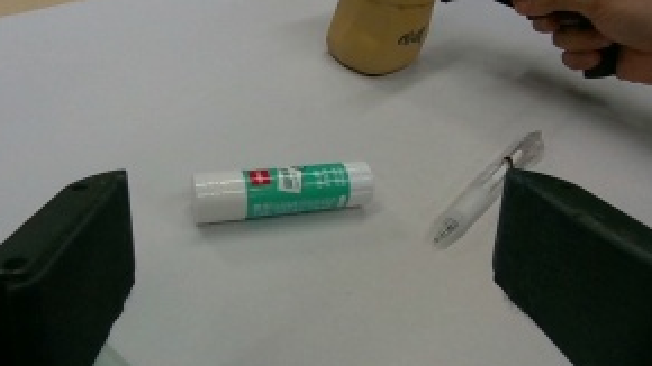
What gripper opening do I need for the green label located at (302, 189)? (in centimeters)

2.4 cm.

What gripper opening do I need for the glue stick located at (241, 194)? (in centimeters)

2.5 cm.

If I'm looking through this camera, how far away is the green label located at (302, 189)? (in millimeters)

254 mm.

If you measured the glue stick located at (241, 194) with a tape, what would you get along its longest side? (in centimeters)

9.6 cm.

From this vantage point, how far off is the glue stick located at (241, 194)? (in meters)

0.246 m.

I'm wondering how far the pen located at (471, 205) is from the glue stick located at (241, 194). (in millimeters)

143 mm.

